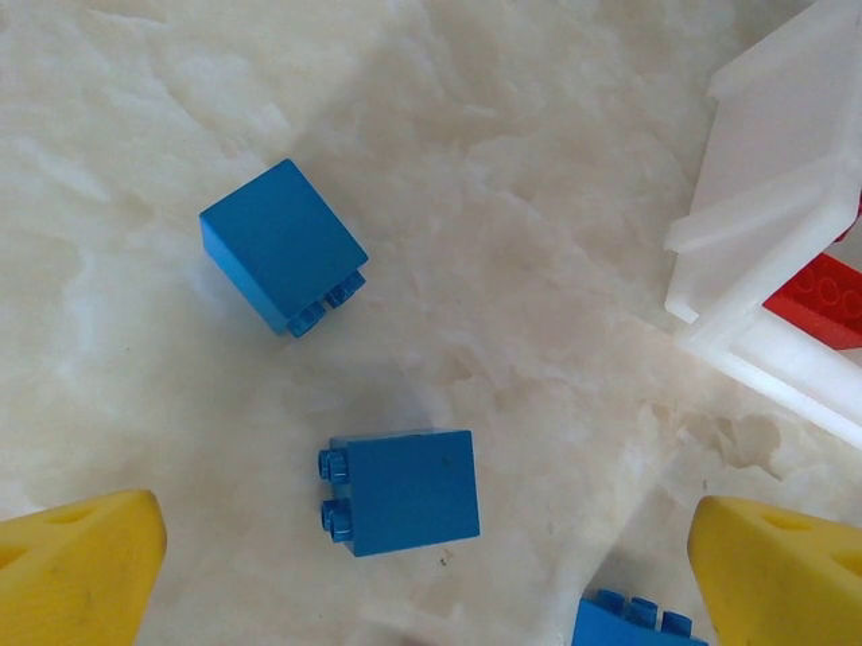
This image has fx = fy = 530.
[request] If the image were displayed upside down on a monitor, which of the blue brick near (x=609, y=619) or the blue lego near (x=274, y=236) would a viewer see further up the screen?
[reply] the blue brick
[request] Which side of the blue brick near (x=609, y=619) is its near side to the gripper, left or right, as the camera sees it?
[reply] left
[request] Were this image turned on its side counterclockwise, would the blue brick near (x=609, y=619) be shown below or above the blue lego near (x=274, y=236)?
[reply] above
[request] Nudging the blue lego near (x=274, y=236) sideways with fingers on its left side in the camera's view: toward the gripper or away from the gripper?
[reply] toward the gripper
